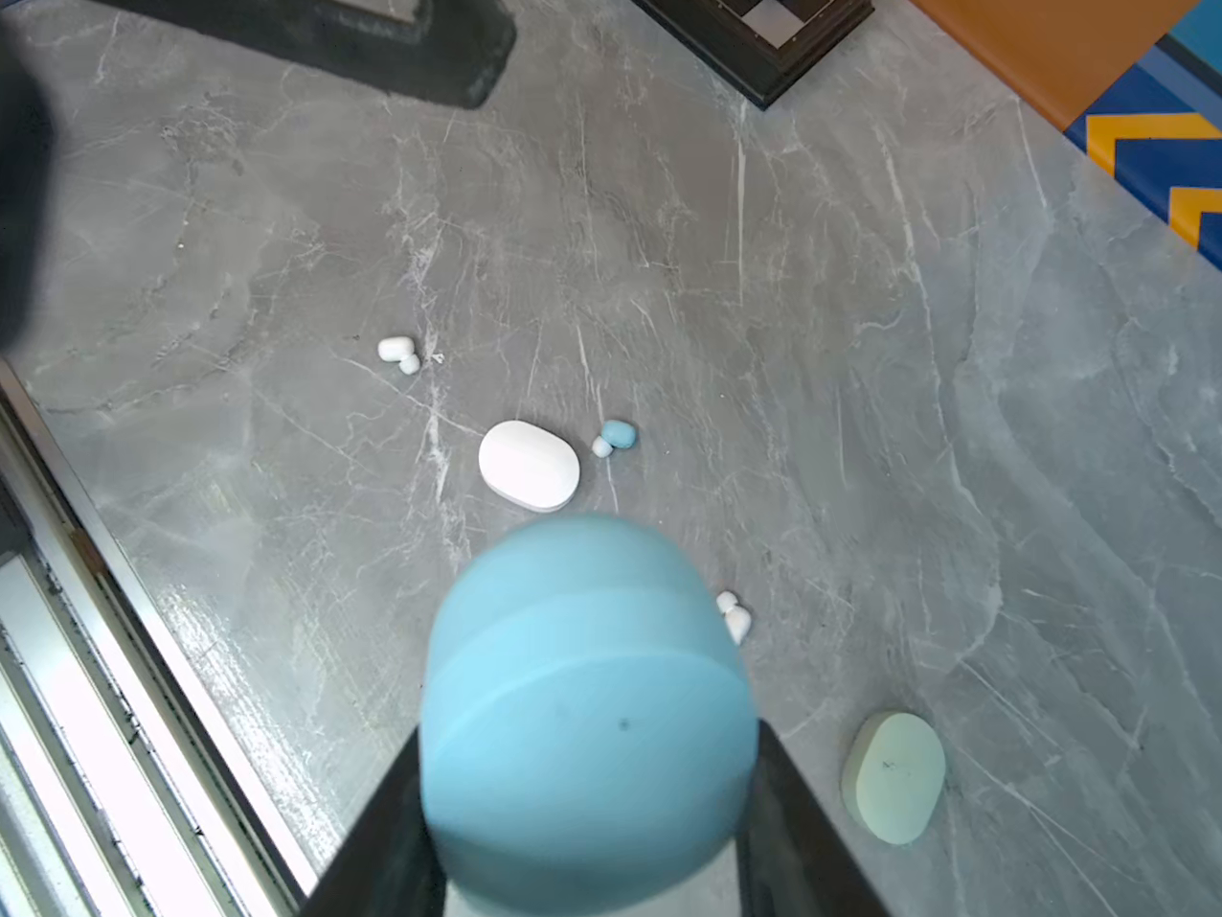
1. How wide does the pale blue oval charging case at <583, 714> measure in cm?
About 3.8 cm across.
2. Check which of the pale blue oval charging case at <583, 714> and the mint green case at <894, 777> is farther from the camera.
I think the mint green case.
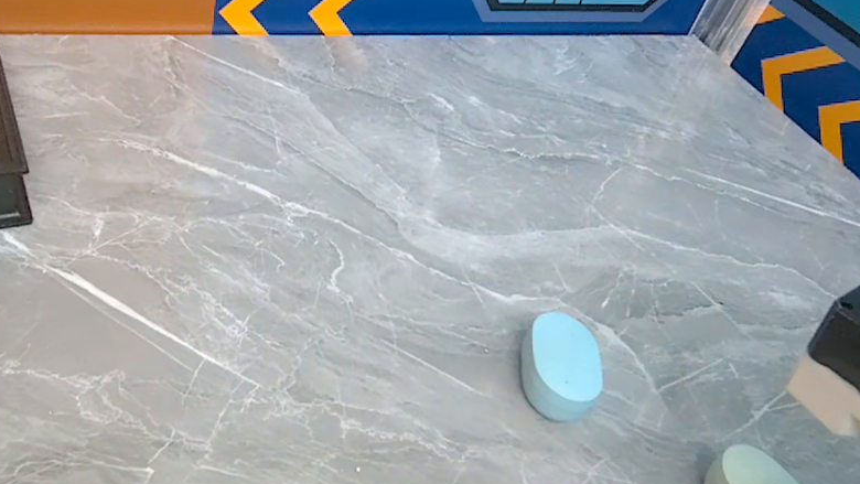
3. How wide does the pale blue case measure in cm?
About 4.7 cm across.
